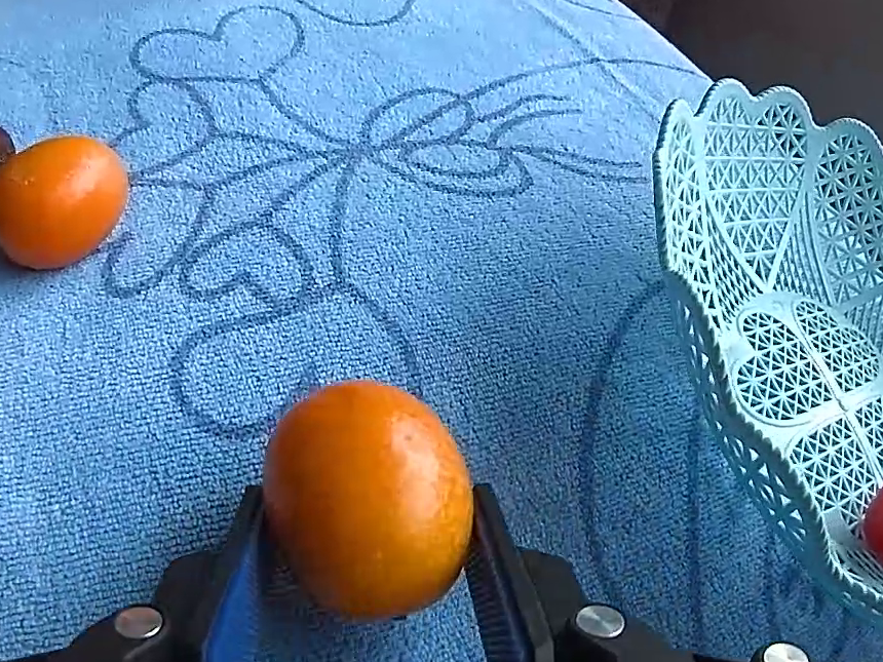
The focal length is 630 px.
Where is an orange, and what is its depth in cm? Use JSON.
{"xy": [366, 485], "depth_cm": 9.7}
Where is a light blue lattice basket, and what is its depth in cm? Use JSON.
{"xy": [862, 337], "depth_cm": 19.9}
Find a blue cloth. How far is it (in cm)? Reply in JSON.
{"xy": [388, 165], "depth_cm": 20.7}
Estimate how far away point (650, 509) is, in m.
0.147
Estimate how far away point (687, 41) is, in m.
0.906
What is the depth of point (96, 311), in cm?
15.9
